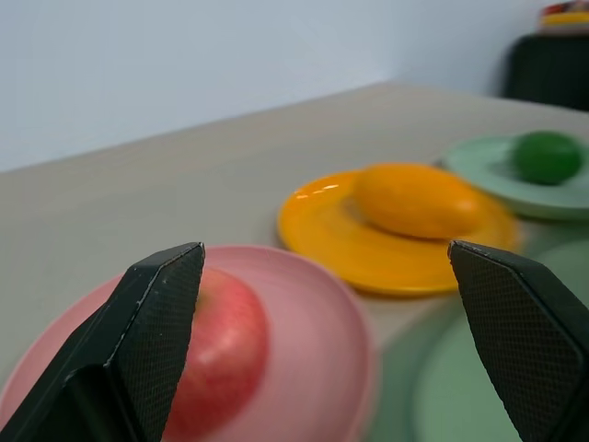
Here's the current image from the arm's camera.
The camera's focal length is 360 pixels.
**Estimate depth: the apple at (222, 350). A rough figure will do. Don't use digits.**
seventeen centimetres

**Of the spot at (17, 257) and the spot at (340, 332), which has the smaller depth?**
the spot at (340, 332)

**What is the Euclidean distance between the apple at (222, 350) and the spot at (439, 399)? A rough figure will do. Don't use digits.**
eleven centimetres

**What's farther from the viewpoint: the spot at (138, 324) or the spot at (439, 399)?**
the spot at (439, 399)

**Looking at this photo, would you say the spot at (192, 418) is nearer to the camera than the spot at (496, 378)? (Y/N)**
N

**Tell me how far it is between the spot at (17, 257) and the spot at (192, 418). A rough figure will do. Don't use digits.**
twenty-seven centimetres

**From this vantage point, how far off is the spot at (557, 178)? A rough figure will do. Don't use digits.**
thirty-five centimetres

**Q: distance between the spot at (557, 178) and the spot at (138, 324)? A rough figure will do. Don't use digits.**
forty-one centimetres

